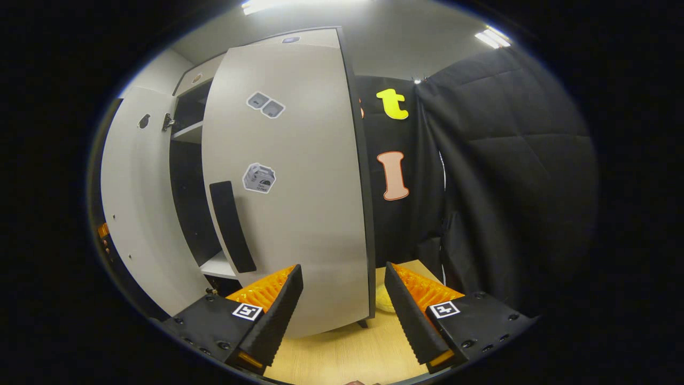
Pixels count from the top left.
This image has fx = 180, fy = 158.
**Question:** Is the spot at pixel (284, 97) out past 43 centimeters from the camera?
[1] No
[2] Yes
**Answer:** [1]

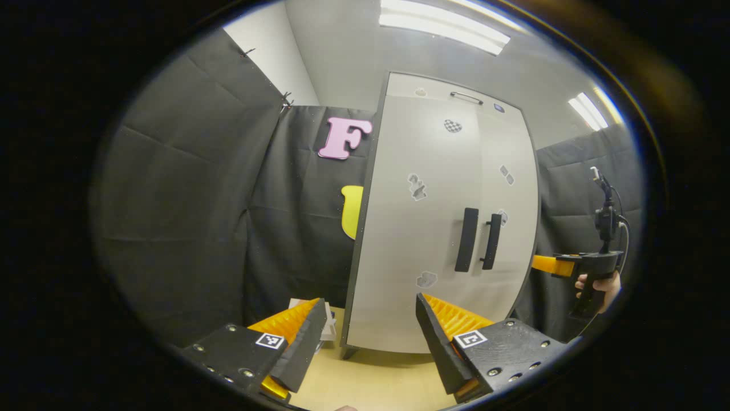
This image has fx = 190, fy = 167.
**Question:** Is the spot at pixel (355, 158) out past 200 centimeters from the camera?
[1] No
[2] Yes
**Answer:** [1]

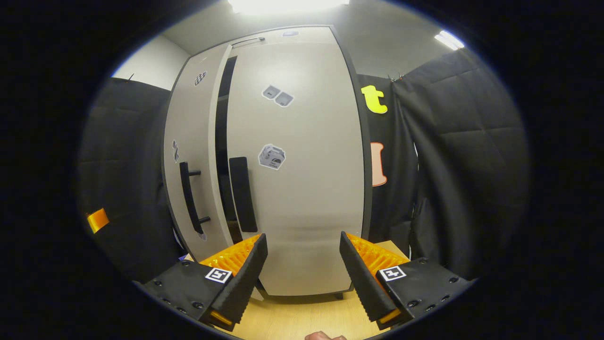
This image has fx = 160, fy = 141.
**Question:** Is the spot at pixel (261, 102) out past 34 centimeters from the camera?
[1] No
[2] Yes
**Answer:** [1]

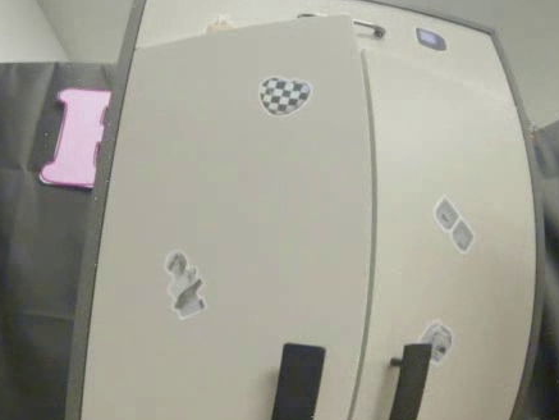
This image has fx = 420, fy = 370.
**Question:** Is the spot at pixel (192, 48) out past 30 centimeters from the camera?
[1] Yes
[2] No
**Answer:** [1]

